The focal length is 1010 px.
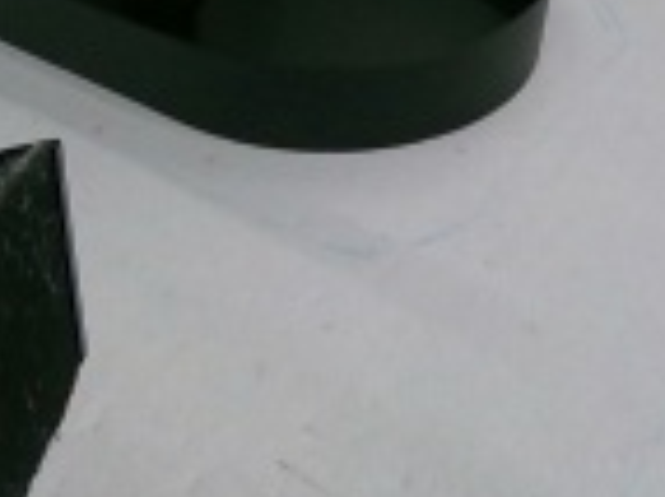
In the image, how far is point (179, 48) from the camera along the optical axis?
295 millimetres

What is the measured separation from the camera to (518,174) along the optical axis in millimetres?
298

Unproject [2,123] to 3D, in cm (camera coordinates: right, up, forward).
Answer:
(-10.1, 3.9, 31.2)

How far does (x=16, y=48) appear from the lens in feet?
1.132

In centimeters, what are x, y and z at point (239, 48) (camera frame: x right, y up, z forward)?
(-3.2, 6.8, 34.7)

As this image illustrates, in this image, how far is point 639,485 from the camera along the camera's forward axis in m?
0.215

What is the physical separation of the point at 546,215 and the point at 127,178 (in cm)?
12.0

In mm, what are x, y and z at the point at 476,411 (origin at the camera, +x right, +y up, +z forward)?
(33, -37, 230)

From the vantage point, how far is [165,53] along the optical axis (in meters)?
0.300

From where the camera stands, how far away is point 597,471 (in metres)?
0.218

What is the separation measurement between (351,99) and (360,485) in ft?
0.400

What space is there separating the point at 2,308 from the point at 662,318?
0.655 ft

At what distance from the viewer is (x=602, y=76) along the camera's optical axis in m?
0.340

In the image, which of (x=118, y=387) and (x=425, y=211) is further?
(x=425, y=211)

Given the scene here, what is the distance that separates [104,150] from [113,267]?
0.052m

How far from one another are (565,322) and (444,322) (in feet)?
0.099

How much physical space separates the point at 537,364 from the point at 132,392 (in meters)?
0.095

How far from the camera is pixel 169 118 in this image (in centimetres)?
31.6

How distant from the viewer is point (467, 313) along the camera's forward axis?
25.4 cm
